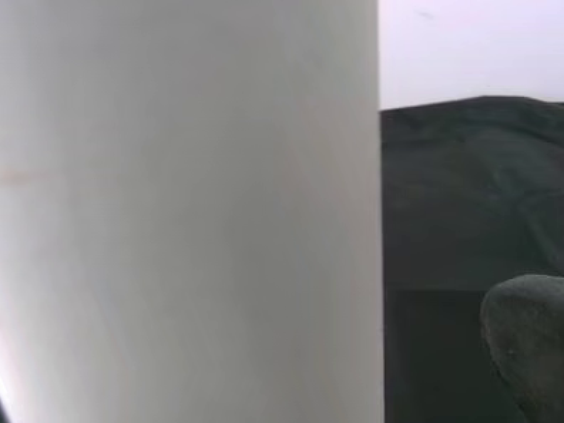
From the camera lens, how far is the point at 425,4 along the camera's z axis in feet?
1.50

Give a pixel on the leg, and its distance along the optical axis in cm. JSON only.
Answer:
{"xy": [175, 242], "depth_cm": 5.8}

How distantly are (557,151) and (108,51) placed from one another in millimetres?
472

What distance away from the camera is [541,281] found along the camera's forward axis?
9.3 cm

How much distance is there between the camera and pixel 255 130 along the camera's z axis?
0.06 m

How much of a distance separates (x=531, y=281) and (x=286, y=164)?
5.5 cm

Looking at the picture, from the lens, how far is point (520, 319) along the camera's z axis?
0.09 metres

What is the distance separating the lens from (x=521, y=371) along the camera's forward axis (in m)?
0.09

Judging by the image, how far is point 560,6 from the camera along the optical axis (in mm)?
441

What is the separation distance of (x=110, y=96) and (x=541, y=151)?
0.47 metres

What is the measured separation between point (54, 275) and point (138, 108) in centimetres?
1.9

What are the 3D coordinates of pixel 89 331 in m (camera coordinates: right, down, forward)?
(-0.020, 0.013, 0.059)

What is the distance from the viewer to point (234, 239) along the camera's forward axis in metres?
0.06

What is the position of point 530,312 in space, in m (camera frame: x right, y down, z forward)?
(0.037, 0.015, 0.085)

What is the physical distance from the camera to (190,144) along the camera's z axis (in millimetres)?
56

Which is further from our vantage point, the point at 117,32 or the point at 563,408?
the point at 563,408
